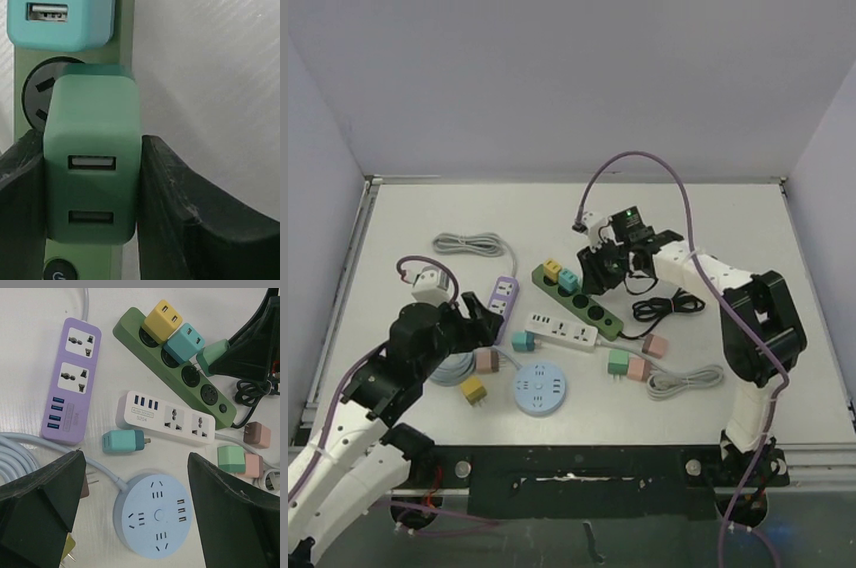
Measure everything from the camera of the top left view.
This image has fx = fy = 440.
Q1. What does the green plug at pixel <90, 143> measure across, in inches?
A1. 1

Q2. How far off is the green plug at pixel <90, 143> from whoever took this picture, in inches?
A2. 4

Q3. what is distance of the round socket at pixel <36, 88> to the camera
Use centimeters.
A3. 18

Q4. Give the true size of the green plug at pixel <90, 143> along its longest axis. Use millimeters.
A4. 51

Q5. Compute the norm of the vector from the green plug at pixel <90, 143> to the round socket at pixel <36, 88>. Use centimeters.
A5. 7

